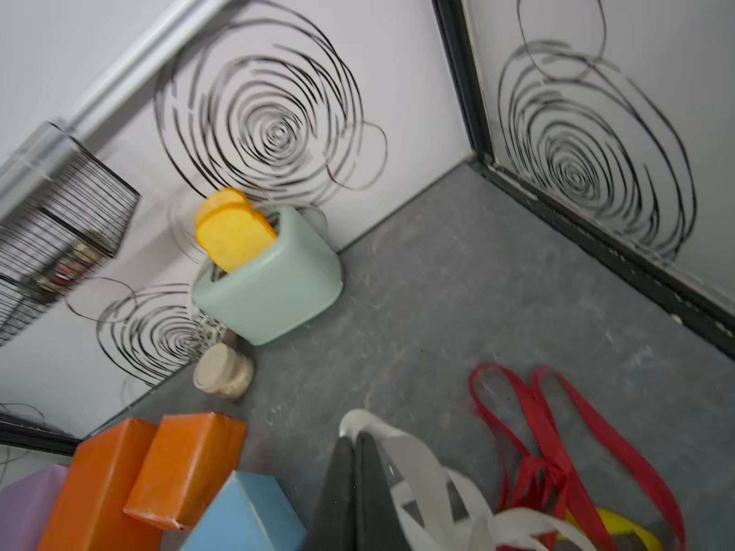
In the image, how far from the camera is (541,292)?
40.3 cm

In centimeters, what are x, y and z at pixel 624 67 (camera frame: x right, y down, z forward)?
(23.5, -17.8, 29.3)

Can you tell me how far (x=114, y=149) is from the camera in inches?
17.87

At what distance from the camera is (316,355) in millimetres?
528

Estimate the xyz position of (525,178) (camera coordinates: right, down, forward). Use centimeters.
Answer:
(28.5, -16.4, 57.5)

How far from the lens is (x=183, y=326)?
693 millimetres

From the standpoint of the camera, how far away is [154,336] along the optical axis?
68.6 centimetres

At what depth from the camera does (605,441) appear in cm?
29.7

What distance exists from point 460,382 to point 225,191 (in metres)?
0.43

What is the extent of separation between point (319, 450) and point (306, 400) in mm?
77

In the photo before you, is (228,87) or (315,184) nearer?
(228,87)

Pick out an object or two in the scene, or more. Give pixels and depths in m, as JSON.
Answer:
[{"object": "red ribbon", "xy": [611, 436], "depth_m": 0.296}]

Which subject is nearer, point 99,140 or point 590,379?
point 590,379

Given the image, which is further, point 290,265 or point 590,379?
point 290,265

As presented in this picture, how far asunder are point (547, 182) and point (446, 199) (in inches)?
6.30

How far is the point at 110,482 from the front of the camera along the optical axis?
44.6cm

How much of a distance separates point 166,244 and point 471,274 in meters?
0.55

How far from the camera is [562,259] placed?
16.20 inches
